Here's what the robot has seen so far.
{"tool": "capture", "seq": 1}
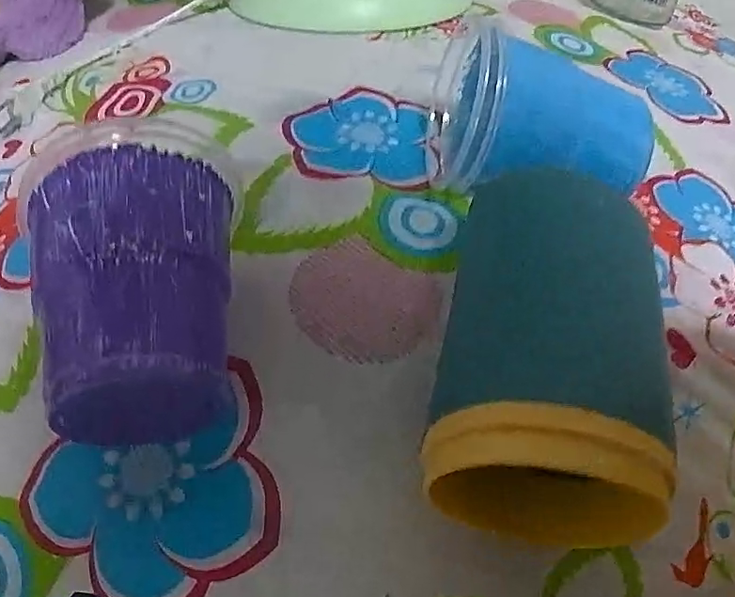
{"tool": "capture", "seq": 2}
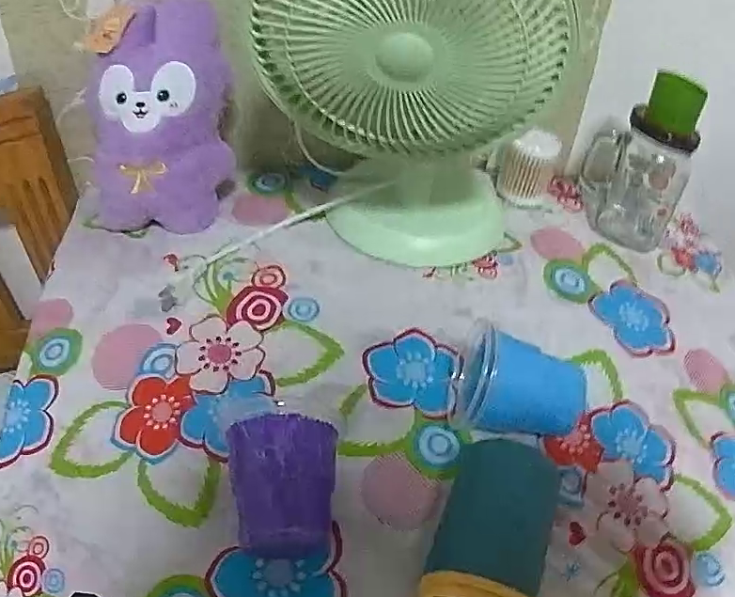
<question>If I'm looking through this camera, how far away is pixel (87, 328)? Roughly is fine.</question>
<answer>Approx. 45 centimetres</answer>
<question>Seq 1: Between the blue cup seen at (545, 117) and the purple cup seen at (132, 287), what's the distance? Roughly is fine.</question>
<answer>Approx. 15 centimetres</answer>
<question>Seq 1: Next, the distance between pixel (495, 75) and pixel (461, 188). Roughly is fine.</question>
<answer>Approx. 5 centimetres</answer>
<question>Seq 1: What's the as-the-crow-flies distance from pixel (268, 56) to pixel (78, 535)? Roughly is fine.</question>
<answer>Approx. 28 centimetres</answer>
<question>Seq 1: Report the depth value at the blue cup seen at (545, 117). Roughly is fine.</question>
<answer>Approx. 20 centimetres</answer>
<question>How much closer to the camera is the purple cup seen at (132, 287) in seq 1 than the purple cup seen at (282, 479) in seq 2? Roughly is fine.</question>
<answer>16 centimetres</answer>
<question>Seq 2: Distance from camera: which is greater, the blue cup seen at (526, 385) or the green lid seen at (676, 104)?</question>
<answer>The green lid</answer>
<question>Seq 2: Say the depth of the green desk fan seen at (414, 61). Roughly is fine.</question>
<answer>Approx. 34 centimetres</answer>
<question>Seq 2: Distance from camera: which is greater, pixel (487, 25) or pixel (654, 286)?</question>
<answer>Pixel (654, 286)</answer>
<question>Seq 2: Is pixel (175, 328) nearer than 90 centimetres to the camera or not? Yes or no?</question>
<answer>Yes</answer>
